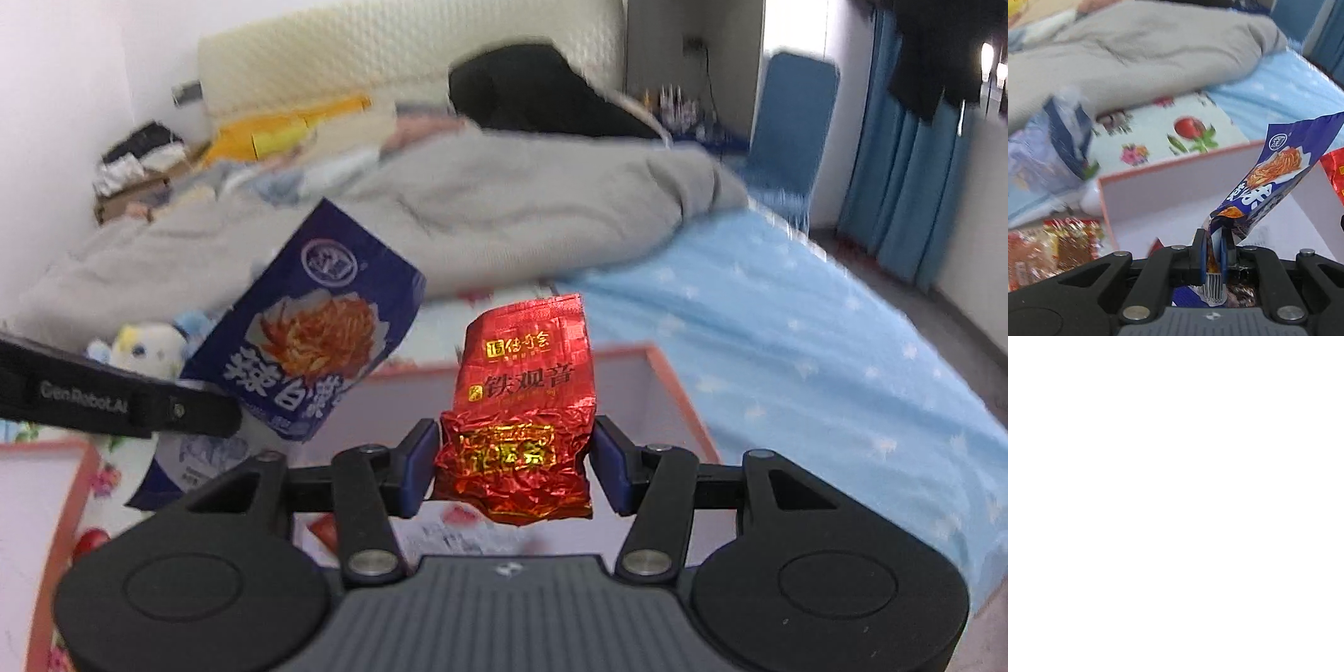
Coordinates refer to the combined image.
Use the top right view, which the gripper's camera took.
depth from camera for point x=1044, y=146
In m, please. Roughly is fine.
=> 0.33 m
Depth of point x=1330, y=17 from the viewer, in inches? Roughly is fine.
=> 69 in
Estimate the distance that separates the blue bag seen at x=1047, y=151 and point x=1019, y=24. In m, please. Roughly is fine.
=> 0.73 m
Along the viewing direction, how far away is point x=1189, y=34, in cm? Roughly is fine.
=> 70 cm
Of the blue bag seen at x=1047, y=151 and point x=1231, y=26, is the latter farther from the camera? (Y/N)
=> Y
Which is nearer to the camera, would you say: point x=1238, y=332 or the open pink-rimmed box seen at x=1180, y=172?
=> Point x=1238, y=332
